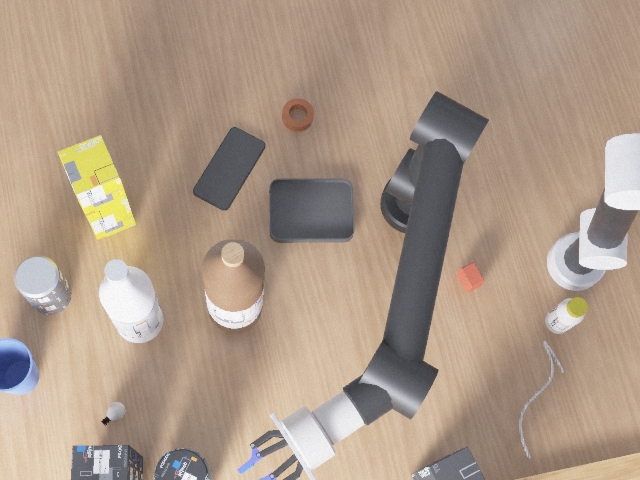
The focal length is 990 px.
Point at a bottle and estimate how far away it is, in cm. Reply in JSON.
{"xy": [566, 315], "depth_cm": 154.9}
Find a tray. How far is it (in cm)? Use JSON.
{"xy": [311, 210], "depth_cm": 165.8}
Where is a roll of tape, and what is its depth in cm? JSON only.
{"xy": [297, 105], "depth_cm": 170.1}
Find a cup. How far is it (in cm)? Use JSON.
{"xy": [17, 368], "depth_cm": 154.5}
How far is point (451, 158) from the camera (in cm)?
139.1
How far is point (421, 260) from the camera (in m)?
1.361
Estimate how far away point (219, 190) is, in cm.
165.1
